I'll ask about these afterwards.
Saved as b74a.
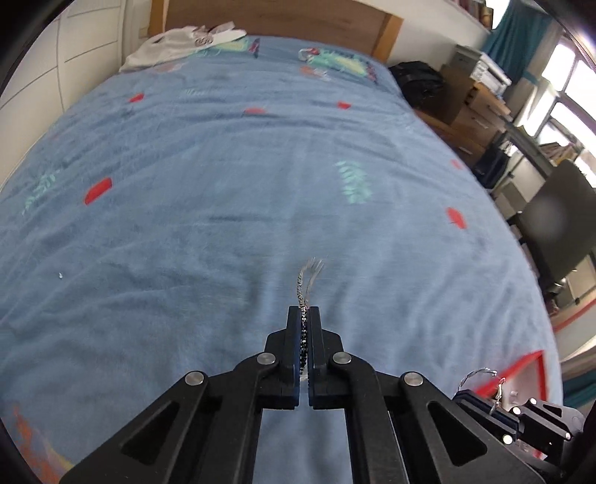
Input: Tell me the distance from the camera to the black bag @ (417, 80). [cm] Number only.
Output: 97.5
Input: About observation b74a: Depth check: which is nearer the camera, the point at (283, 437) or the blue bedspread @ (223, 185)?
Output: point at (283, 437)
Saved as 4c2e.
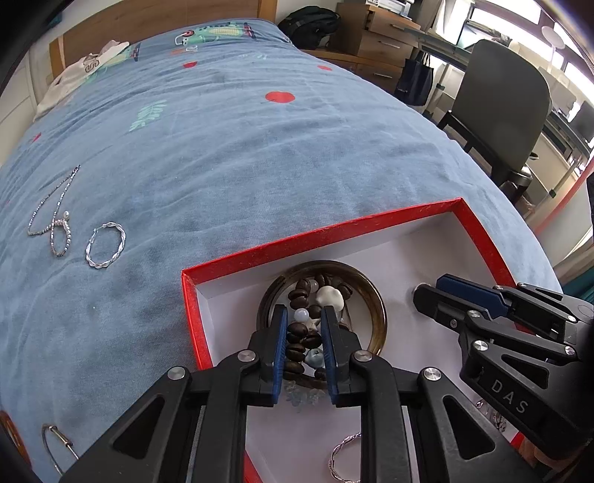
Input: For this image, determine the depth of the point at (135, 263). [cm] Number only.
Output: 12.3
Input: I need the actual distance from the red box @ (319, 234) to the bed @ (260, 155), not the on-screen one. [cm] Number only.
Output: 12.1
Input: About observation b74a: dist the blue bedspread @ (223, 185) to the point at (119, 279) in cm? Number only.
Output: 15.2
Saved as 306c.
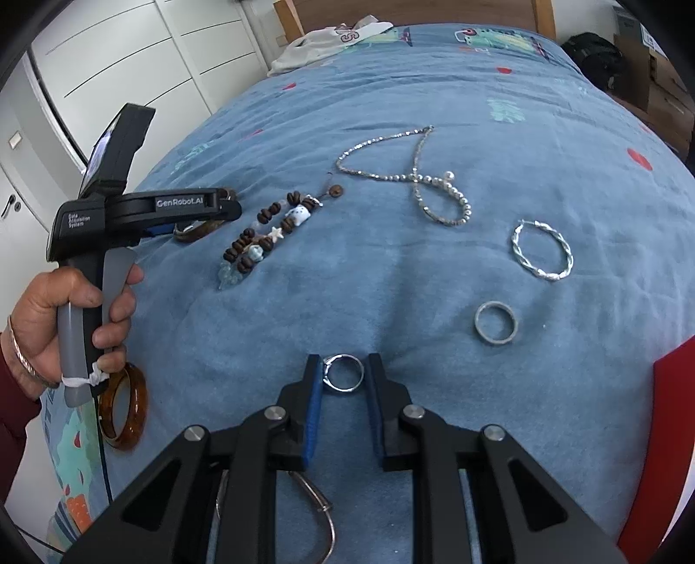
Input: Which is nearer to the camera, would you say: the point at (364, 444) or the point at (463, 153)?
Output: point at (364, 444)
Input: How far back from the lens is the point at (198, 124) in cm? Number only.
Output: 100.4
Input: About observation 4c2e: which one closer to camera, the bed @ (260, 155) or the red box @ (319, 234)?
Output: red box
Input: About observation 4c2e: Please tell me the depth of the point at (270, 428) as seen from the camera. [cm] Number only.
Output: 9.4
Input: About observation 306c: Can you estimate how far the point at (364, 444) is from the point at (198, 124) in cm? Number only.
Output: 148.6
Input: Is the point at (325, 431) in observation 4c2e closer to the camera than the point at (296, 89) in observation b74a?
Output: yes
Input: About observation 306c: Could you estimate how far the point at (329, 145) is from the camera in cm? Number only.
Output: 23.3
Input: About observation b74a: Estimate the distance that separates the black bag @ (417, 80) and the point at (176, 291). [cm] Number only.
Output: 158.0
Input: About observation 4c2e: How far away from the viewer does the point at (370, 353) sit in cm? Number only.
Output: 7.6
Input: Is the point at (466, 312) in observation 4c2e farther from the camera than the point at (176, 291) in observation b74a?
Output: no
